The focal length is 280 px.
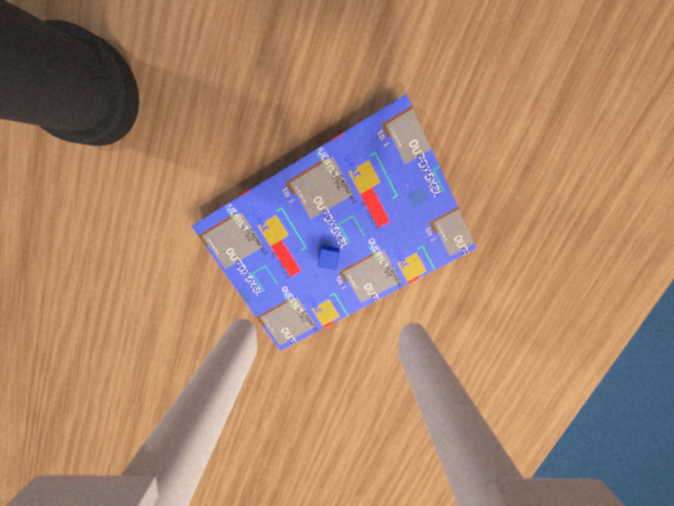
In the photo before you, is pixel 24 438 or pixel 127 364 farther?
pixel 24 438

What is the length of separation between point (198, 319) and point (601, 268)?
1.401ft

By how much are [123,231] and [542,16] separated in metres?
0.422

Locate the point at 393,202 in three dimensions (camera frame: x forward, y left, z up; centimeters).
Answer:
(24.6, -5.0, 4.4)

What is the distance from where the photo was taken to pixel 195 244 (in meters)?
0.278

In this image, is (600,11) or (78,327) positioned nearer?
(600,11)

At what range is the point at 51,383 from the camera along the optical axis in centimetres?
31.8

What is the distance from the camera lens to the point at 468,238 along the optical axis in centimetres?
25.4

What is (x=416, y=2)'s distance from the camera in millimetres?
228

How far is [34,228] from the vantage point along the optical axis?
27.3 cm

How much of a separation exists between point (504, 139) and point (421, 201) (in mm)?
99

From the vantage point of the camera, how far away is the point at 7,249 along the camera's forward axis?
278 millimetres

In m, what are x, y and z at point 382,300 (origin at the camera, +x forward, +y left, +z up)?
(0.295, -0.049, -0.051)

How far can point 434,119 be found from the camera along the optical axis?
25.1 centimetres

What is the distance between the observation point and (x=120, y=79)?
22.5cm

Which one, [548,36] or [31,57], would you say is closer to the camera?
[31,57]

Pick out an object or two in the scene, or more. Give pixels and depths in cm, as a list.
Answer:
- book [348,209]: 24.7 cm
- cube [329,257]: 24.1 cm

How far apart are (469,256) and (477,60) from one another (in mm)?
175
